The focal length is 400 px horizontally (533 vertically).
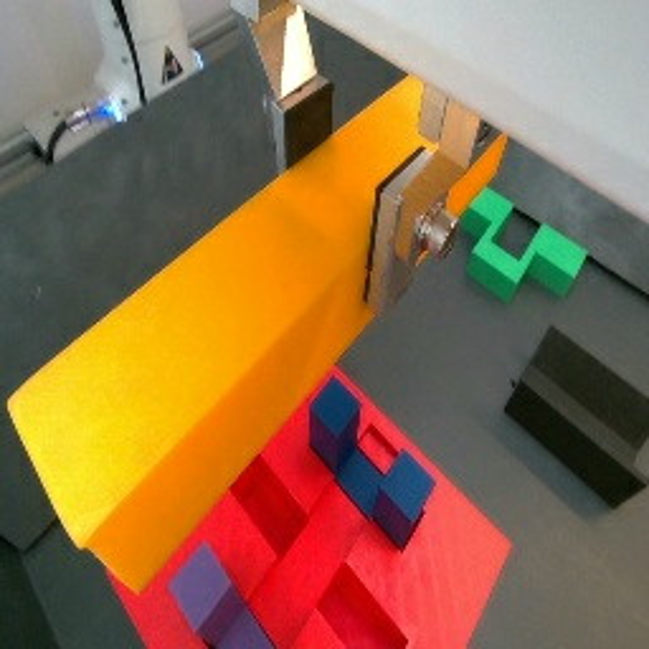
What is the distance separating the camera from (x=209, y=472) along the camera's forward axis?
0.12m

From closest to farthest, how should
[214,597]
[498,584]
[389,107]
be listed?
1. [389,107]
2. [214,597]
3. [498,584]

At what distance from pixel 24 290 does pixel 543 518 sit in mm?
512

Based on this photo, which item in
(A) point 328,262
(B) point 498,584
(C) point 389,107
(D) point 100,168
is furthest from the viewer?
(D) point 100,168

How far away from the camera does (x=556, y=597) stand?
1.144ft

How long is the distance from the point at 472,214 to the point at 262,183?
0.932ft

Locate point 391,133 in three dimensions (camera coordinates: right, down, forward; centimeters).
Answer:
(3.2, -6.1, 16.7)

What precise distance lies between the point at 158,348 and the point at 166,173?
35.4 centimetres

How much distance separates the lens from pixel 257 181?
48.2 cm

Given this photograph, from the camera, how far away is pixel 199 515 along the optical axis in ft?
0.41

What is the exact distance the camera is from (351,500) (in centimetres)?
34.5

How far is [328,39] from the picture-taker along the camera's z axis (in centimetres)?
53.1

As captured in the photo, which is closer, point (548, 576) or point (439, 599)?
point (439, 599)

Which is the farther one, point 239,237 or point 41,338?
point 41,338

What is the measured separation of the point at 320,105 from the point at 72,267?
32.7 centimetres

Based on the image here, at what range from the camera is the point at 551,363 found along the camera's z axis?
0.44 meters

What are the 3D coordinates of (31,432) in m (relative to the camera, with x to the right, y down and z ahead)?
(-0.074, 0.020, 0.101)

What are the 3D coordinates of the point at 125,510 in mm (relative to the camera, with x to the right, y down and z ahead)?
(-47, 34, 97)

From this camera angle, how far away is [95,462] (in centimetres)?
9.8

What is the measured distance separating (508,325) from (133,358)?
18.46 inches

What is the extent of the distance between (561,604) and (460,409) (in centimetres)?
15.6

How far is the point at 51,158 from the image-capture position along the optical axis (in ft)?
1.96

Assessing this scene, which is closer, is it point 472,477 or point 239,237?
point 239,237
